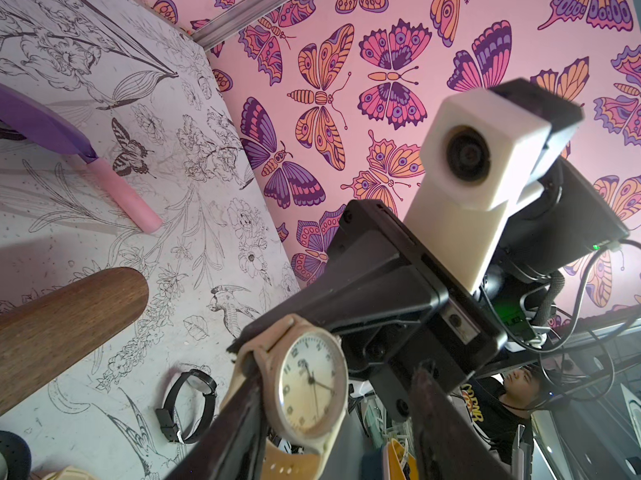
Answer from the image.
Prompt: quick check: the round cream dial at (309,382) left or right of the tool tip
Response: Left.

